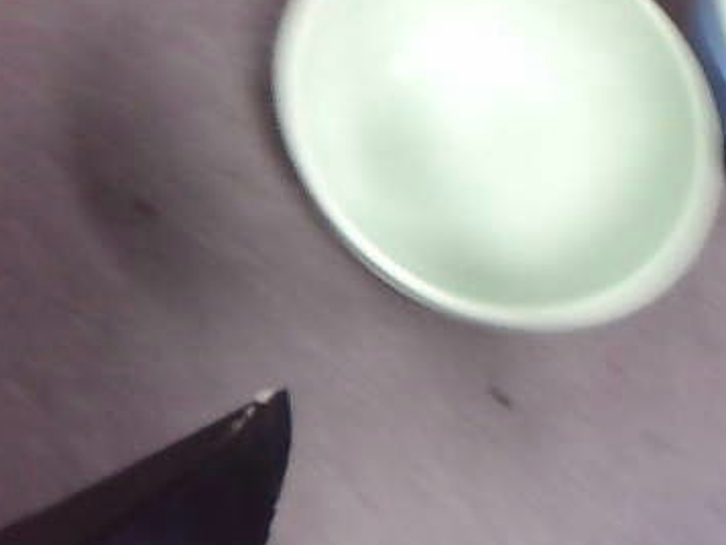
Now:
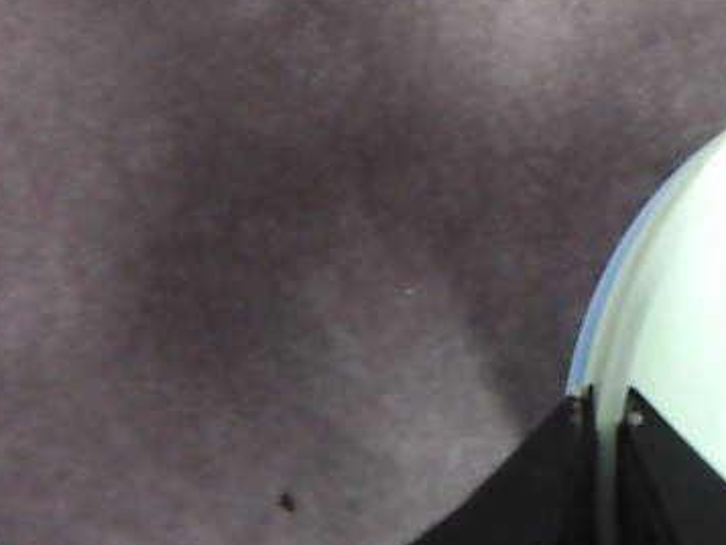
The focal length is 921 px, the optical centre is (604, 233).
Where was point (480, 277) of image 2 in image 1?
hidden
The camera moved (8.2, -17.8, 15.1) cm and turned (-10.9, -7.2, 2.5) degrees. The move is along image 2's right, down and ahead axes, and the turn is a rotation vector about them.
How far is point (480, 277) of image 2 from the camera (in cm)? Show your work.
Same point in image 1: hidden, so can't triangulate
Estimated depth ≈ 20.9 cm
